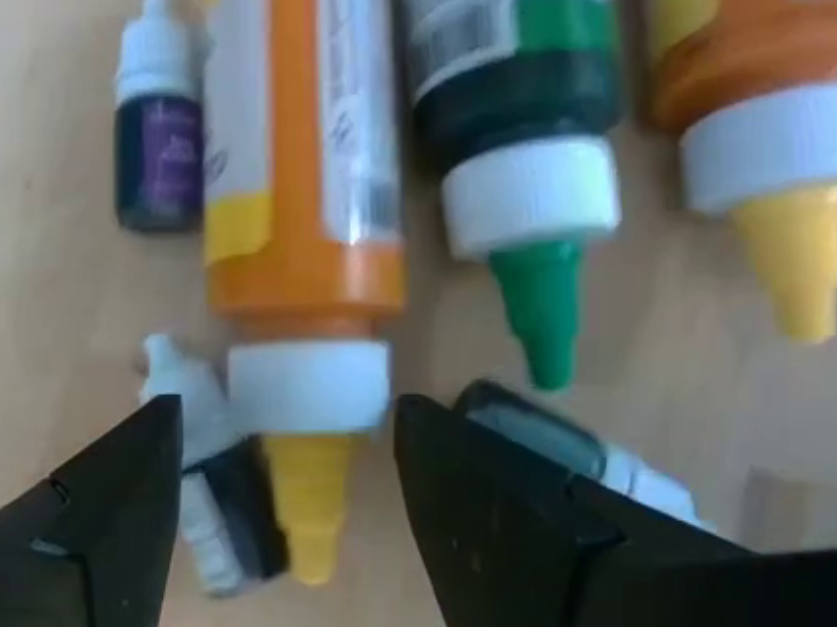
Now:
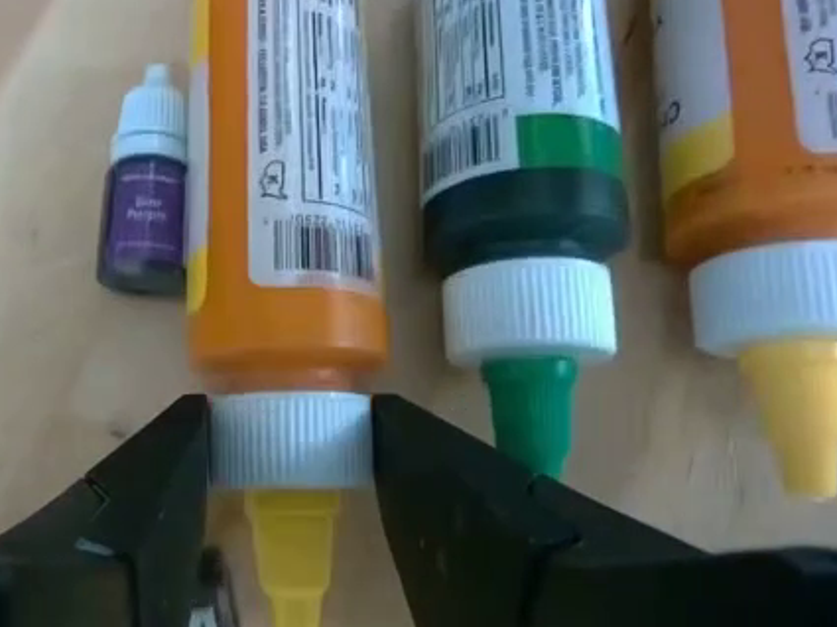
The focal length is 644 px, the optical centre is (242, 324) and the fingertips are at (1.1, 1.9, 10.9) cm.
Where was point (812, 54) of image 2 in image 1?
out of view
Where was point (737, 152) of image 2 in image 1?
[722, 5]
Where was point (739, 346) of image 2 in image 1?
[732, 203]
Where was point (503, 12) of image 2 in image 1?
out of view
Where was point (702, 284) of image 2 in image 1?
[693, 147]
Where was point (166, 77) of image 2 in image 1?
[165, 7]
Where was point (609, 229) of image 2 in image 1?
[603, 108]
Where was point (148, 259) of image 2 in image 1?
[161, 200]
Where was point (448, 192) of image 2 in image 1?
[443, 86]
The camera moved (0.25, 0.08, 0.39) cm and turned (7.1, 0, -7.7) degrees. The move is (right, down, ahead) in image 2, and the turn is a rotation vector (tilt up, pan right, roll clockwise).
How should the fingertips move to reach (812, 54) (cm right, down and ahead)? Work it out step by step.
In image 1: out of view, so can't triangulate
Depth ≈ 11.0 cm
Right of the camera ≈ 9.9 cm
Down from the camera ≈ -4.7 cm
From the fingertips = (right, down, depth) − fingertips = (9.9, -4.7, 11.0) − (1.1, 1.9, 10.9) = (8.8, -6.6, 0.1) cm
Is that point where the fingertips would close? no
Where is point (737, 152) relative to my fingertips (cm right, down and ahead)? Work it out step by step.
In image 1: (722, 5)
Lens distortion: small, but the point shifts too little to triangulate reliably
Depth ≈ 10.9 cm
Right of the camera = (x − centre x) × depth / focal length = (737 − 242) × 10.9 / 644 = 8.4 cm
Down from the camera = (y − centre y) × depth / focal length = (152 − 324) × 10.9 / 644 = -2.9 cm
From the fingertips = (right, down, depth) − fingertips = (8.4, -2.9, 10.9) − (1.1, 1.9, 10.9) = (7.3, -4.8, 0.0) cm
Is that point where the fingertips would close? no
